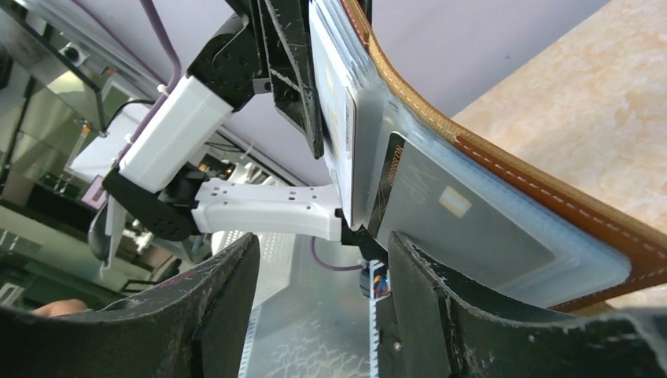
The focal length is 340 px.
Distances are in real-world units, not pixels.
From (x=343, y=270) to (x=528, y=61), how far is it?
1.550ft

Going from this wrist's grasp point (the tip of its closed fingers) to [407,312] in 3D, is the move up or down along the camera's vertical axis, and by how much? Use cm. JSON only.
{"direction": "down", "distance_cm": 1.9}

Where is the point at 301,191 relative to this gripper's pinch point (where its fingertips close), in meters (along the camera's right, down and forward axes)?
(-0.039, -0.020, 0.304)

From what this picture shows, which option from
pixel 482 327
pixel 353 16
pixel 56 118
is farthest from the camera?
pixel 56 118

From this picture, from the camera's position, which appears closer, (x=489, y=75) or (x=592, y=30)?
(x=592, y=30)

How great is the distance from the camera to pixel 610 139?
379 mm

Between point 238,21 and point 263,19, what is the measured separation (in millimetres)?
111

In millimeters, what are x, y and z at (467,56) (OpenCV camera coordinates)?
(242, -244, 612)

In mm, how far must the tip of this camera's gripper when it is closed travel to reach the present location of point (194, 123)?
257

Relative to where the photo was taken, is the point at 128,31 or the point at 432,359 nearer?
the point at 432,359

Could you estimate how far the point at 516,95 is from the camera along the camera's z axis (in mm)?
532

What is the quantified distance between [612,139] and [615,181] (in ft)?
0.19

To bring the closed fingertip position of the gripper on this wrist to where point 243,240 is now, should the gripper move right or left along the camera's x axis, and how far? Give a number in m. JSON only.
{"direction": "left", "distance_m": 0.030}

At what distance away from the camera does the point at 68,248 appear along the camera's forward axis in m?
4.20

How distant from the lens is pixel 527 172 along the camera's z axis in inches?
3.15

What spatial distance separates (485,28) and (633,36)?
209 mm

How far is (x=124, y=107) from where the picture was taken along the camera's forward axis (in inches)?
27.56

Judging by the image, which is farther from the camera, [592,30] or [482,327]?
[592,30]

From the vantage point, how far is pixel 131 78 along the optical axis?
0.66 m

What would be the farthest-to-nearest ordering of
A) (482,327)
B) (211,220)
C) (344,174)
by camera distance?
(211,220) → (344,174) → (482,327)

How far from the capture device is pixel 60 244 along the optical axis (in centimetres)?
417.5

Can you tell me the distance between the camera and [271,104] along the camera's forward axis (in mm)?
698

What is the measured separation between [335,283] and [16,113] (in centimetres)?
474.2

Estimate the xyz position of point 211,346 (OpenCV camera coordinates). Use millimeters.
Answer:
(-31, 39, 85)

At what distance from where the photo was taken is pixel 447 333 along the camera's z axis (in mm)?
75

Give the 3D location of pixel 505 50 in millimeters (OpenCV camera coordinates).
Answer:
(305, -249, 598)

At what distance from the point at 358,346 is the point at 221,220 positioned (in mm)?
265
